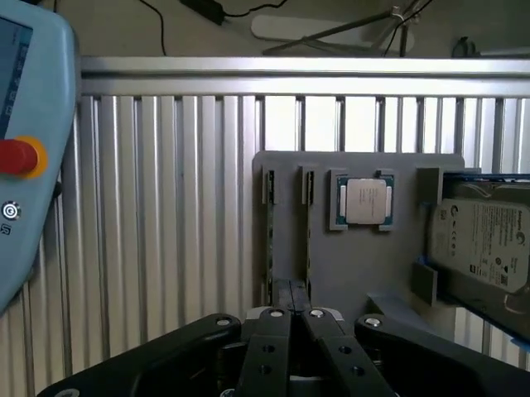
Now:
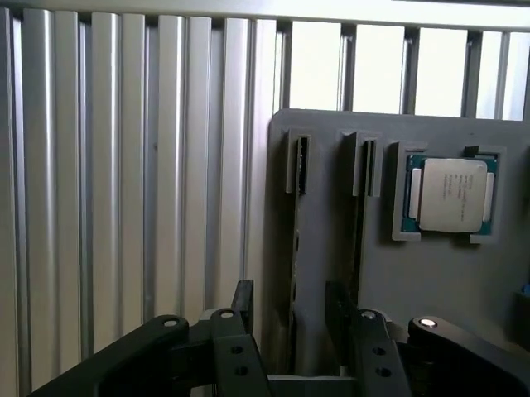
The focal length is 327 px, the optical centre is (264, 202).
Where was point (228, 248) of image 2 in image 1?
[230, 238]
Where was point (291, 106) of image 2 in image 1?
[266, 148]
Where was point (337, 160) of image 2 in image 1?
[295, 181]
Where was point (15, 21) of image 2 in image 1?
[95, 101]
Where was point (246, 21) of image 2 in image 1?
[236, 97]
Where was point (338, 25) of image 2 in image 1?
[293, 97]
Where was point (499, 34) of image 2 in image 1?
[396, 98]
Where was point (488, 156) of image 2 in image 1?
[387, 176]
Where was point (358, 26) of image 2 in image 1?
[306, 96]
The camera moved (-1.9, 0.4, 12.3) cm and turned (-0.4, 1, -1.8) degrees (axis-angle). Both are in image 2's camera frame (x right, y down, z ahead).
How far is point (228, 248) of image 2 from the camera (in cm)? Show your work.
Same point in image 1: (230, 238)
Lens distortion: small
Without the rotation = (230, 238) rotated by (0.4, -1, 1.8) degrees = (223, 235)
Parallax in y = 235 − 248 = -13 px
Pixels from centre = 235 − 202 = 33 px
Depth = (focal length × move down − pixels from centre × move ahead) / parallax = (327 × 0.4 − 33 × 12.3) / (-13) = (130.8 − 405.9) / (-13) = -275.1 / (-13) = 21.2 cm
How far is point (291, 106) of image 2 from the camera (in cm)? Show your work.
Same point in image 1: (266, 148)
Lens distortion: small
Without the rotation = (266, 148) rotated by (0.4, -1, 1.8) degrees = (262, 146)
Parallax in y = 146 − 106 = 40 px
Pixels from centre = 146 − 202 = -56 px
Depth = (focal length × move down − pixels from centre × move ahead) / parallax = (327 × 0.4 − (-56) × 12.3) / 40 = (130.8 − (-688.8)) / 40 = 819.6 / 40 = 20.5 cm
